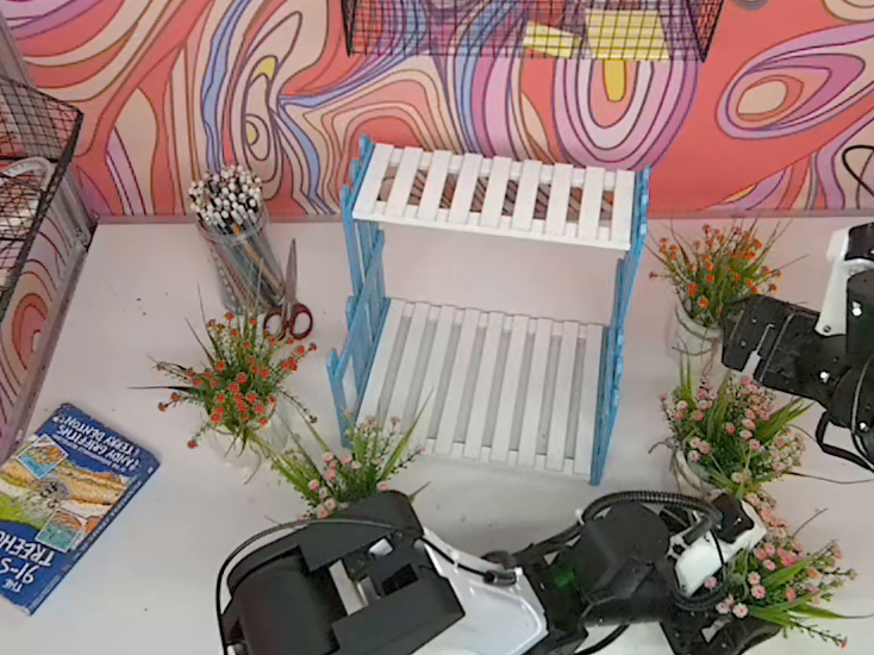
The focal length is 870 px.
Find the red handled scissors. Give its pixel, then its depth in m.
(293, 319), 1.111 m
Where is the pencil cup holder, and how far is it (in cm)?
(225, 201), 98.6 cm
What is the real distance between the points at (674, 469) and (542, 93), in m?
0.51
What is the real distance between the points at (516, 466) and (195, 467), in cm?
36.0
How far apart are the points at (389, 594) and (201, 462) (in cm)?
49.0
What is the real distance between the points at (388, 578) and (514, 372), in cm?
51.2
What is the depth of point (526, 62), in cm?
109.6
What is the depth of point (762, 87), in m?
1.13
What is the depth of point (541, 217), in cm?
85.0
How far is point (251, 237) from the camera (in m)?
1.03
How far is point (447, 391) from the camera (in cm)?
102.4
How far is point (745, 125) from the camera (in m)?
1.17
